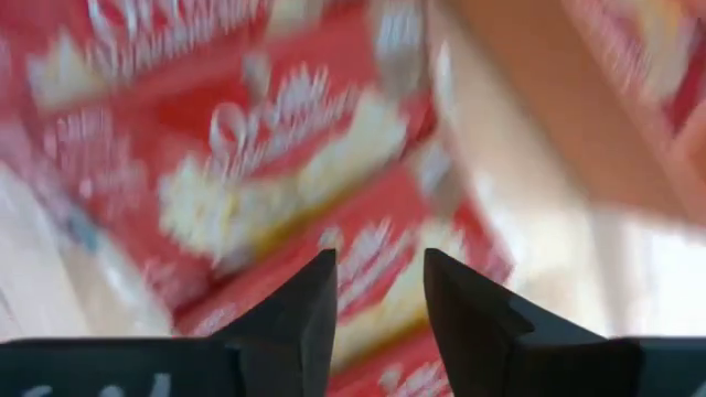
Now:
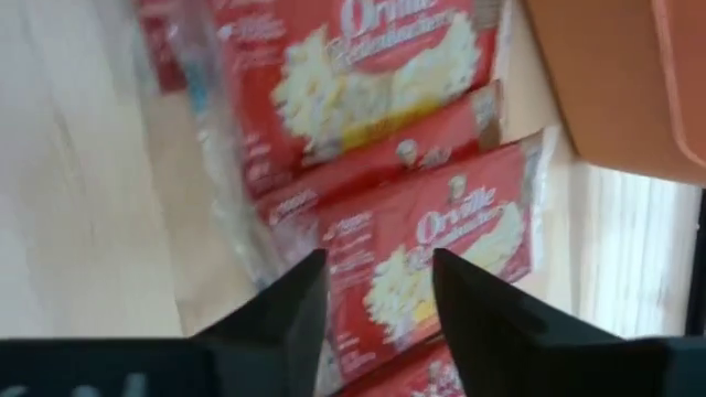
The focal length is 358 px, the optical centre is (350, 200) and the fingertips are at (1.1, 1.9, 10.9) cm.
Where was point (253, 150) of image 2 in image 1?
[155, 275]
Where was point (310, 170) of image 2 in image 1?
[227, 281]
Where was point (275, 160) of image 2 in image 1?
[183, 279]
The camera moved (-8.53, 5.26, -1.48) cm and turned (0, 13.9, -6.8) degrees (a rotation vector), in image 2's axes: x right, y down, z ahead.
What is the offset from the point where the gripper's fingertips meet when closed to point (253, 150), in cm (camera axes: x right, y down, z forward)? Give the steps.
In image 1: (155, 275)
Lens distortion: small
With the camera's turn undone = (155, 275) rotated by (0, -13.9, 6.8) degrees = (13, 256)
Shift in x = 13 - 253 = -240 px
Pixels from centre = 13 - 350 = -337 px
Depth = (focal length * move right - pixels from centre * move ahead) / shift = (358 * (-8.53) - (-337) * (-1.48)) / (-240) = (-3053.74 - 498.76) / (-240) = -3552.5 / (-240) = 14.8 cm
Right of the camera = (x - centre x) * depth / focal length = (253 - 350) * 14.8 / 358 = -4.0 cm
Down from the camera = (y - centre y) * depth / focal length = (150 - 200) * 14.8 / 358 = -2.1 cm
Offset = (right, down, depth) - fingertips = (-4.0, -2.1, 14.8) - (1.1, 1.9, 10.9) = (-5.1, -4.0, 3.9) cm
Is that point where the fingertips would close? no
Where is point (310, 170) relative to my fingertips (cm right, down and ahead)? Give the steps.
In image 1: (227, 281)
Lens distortion: small
With the camera's turn undone = (227, 281) rotated by (0, -13.9, 6.8) degrees = (108, 269)
Shift in x = 108 - 310 = -202 px
Pixels from centre = 108 - 350 = -242 px
Depth = (focal length * move right - pixels from centre * move ahead) / shift = (358 * (-8.53) - (-242) * (-1.48)) / (-202) = (-3053.74 - 358.16) / (-202) = -3411.9 / (-202) = 16.9 cm
Right of the camera = (x - centre x) * depth / focal length = (310 - 350) * 16.9 / 358 = -1.9 cm
Down from the camera = (y - centre y) * depth / focal length = (170 - 200) * 16.9 / 358 = -1.4 cm
Offset = (right, down, depth) - fingertips = (-1.9, -1.4, 16.9) - (1.1, 1.9, 10.9) = (-3.0, -3.3, 6.0) cm
Is that point where the fingertips would close? no
